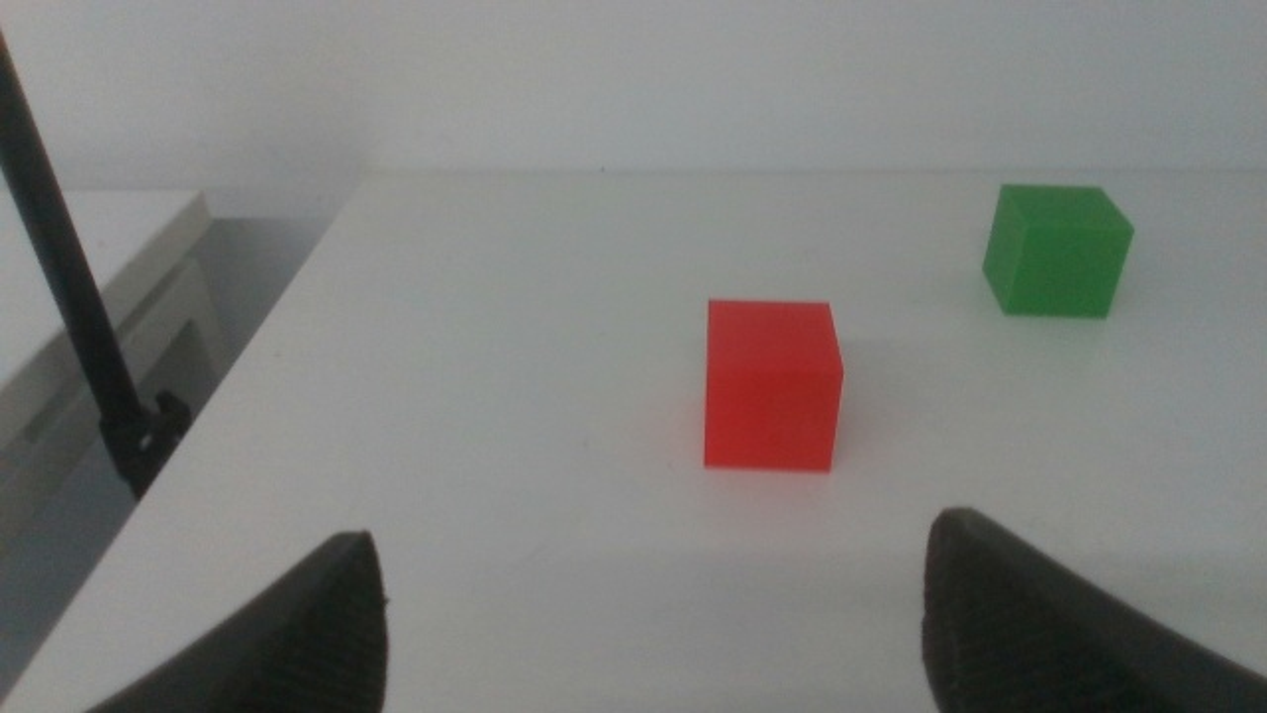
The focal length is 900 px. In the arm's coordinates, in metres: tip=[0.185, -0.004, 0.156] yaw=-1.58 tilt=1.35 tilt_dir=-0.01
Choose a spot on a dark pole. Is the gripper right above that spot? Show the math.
Dark pole: pixel (70, 280)
Spot straight below the gripper: below the picture
Error right in the picture ≈ -0.279 m
Error up in the picture ≈ 0.310 m
Picture right, in the arm's axes = (cos(yaw), sin(yaw)) = (cos(-1.58), sin(-1.58)) = (-0.009, -1.000)
Picture up, in the arm's axes = (-sin(yaw), cos(yaw)) = (1.000, -0.009)
Move = error right × picture right + error up × picture up = -0.279 × (-0.009, -1.000) + 0.310 × (1.000, -0.009) = (0.313, 0.276) m
Target = tip + move = (0.185, -0.004) + (0.313, 0.276) = (0.498, 0.272) m
Length of the move = √(0.313² + 0.276²) = 0.417 m
Lined up (within 0.02 m)? 0.417 ≥ 0.02, so no
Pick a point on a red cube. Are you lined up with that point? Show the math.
Red cube: pixel (773, 387)
Spot straight below the gripper: below the picture
Error right in the picture ≈ 0.051 m
Error up in the picture ≈ 0.198 m
Picture right, in the arm's axes = (cos(yaw), sin(yaw)) = (cos(-1.58), sin(-1.58)) = (-0.009, -1.000)
Picture up, in the arm's axes = (-sin(yaw), cos(yaw)) = (1.000, -0.009)
Move = error right × picture right + error up × picture up = 0.051 × (-0.009, -1.000) + 0.198 × (1.000, -0.009) = (0.198, -0.053) m
Target = tip + move = (0.185, -0.004) + (0.198, -0.053) = (0.383, -0.057) m
Length of the move = √(0.198² + (-0.053)²) = 0.205 m
Lined up (within 0.02 m)? 0.205 ≥ 0.02, so no
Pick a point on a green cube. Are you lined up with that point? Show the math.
Green cube: pixel (1060, 252)
Spot straight below the gripper: below the picture
Error right in the picture ≈ 0.211 m
Error up in the picture ≈ 0.320 m
Picture right, in the arm's axes = (cos(yaw), sin(yaw)) = (cos(-1.58), sin(-1.58)) = (-0.009, -1.000)
Picture up, in the arm's axes = (-sin(yaw), cos(yaw)) = (1.000, -0.009)
Move = error right × picture right + error up × picture up = 0.211 × (-0.009, -1.000) + 0.320 × (1.000, -0.009) = (0.318, -0.214) m
Target = tip + move = (0.185, -0.004) + (0.318, -0.214) = (0.503, -0.218) m
Length of the move = √(0.318² + (-0.214)²) = 0.383 m
Lined up (within 0.02 m)? 0.383 ≥ 0.02, so no
